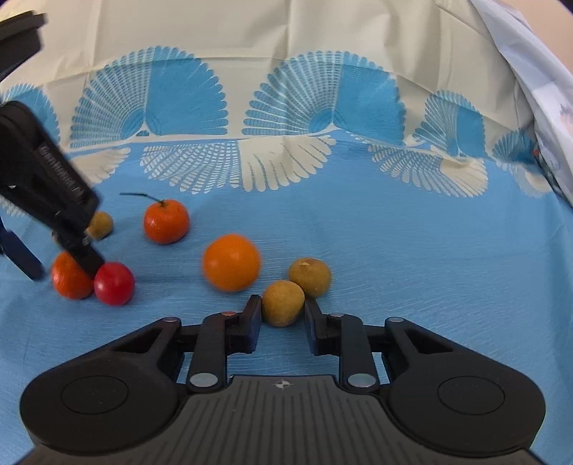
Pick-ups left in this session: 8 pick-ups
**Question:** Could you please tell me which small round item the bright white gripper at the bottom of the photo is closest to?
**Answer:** The gripper at the bottom is actually black, and it is closest to a small tan ball between its jaws.

**Question:** Judge whether the surface at (348, 121) lies more than 60 centimetres away from the camera.
**Answer:** No

**Question:** Depth ordering question: the surface at (245, 283) in front of the surface at (381, 113) relative to the camera?
**Answer:** Yes

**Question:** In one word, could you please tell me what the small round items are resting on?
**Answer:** Cloth

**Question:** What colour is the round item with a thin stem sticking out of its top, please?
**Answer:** The round item with the thin stem is orange-red.

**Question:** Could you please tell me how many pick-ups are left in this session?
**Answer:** There are 8 pick-ups left in this session.

**Question:** distance from camera to the longan near (283, 302)? Tell me briefly.
**Answer:** About 13.1 centimetres.

